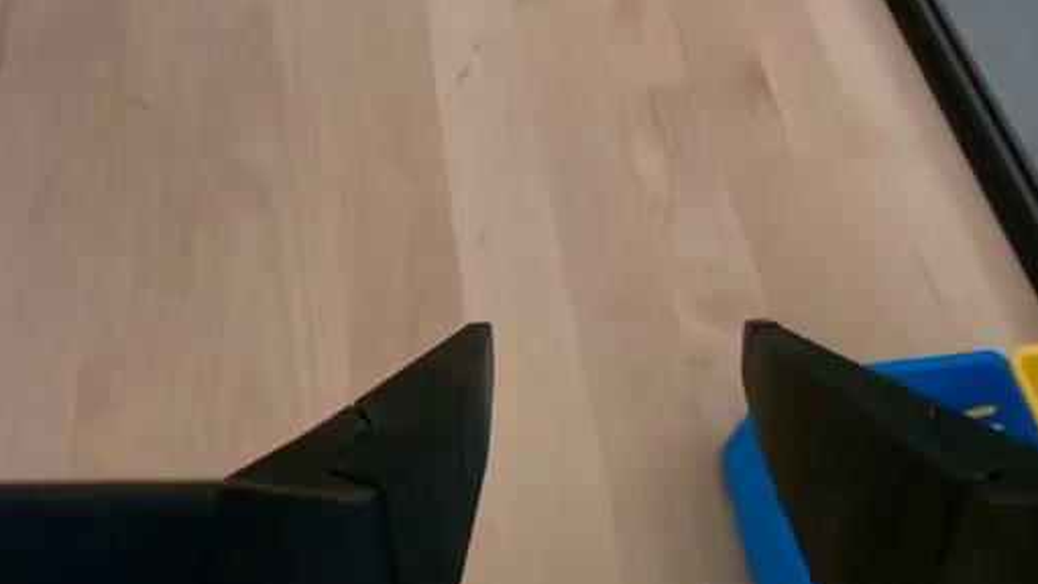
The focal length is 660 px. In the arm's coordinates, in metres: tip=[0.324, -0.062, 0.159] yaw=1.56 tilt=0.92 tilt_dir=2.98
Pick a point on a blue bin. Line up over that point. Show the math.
Blue bin: pixel (963, 381)
Going straight down, the gripper lands at: (497, 503)
Error right in the image ≈ 0.173 m
Error up in the image ≈ 0.043 m
Image right, in the arm's axes = (cos(yaw), sin(yaw)) = (cos(1.56), sin(1.56)) = (0.011, 1.000)
Image up, in the arm's axes = (-sin(yaw), cos(yaw)) = (-1.000, 0.011)
Move = error right · image right + error up · image up = 0.173 · (0.011, 1.000) + 0.043 · (-1.000, 0.011) = (-0.041, 0.173) m
New position = tip + move = (0.324, -0.062) + (-0.041, 0.173) = (0.283, 0.111) m
Distance to move = √((-0.041)² + 0.173²) = 0.178 m
Lined up before the move (within 0.02 m)? 0.178 ≥ 0.02, so no
